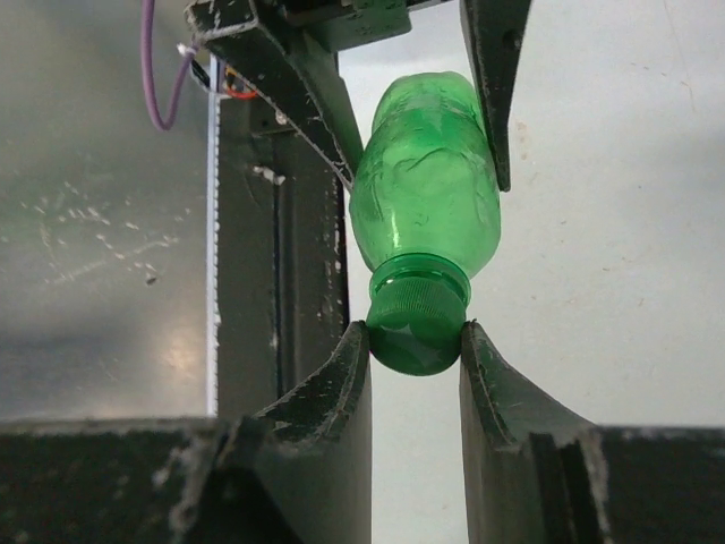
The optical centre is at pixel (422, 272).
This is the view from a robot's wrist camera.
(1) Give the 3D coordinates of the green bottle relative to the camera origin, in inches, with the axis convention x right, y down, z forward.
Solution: (0.1, -0.8, 6.4)
